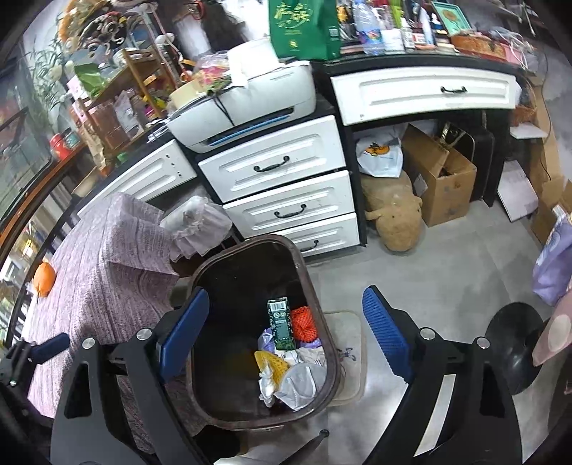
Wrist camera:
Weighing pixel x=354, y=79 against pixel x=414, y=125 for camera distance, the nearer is pixel x=354, y=79.
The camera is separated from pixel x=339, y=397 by 411 millimetres.
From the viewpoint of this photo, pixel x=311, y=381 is 355 millimetres away.
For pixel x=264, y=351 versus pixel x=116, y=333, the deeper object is pixel x=264, y=351.
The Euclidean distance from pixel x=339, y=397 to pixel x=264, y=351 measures 222 millimetres.
